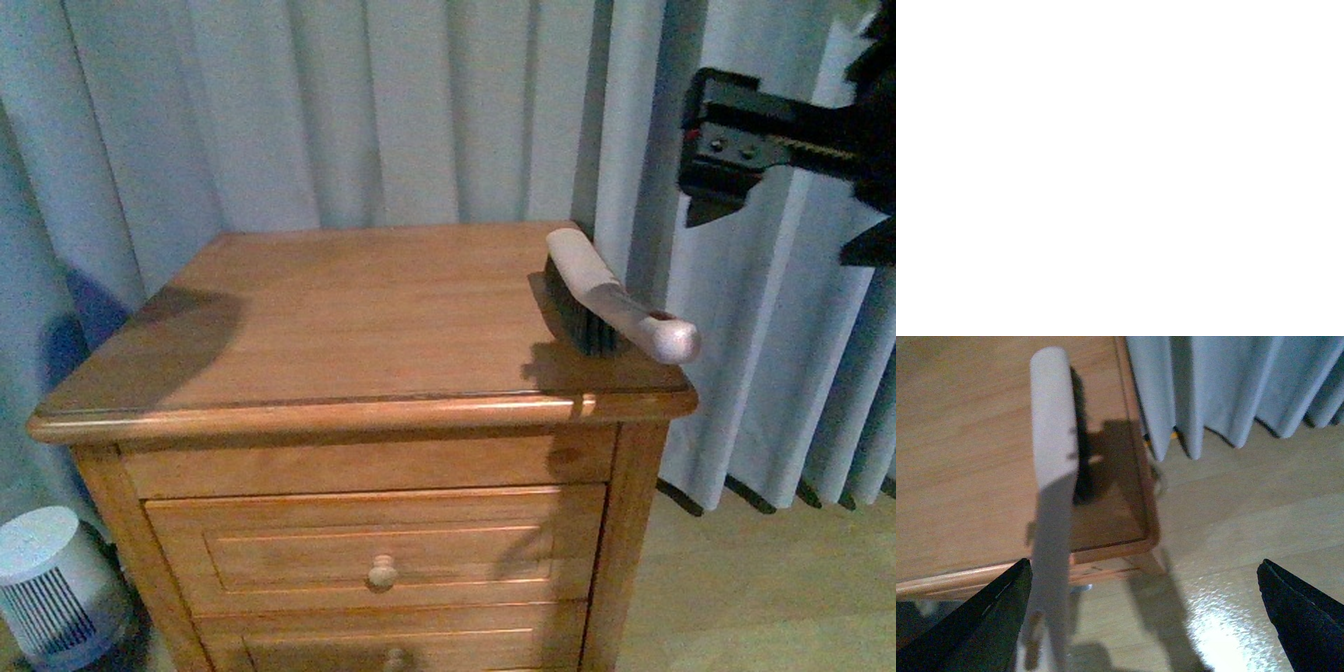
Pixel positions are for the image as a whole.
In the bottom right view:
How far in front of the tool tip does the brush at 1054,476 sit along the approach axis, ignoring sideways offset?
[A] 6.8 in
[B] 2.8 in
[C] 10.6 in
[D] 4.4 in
D
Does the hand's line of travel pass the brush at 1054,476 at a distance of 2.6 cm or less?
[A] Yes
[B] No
B
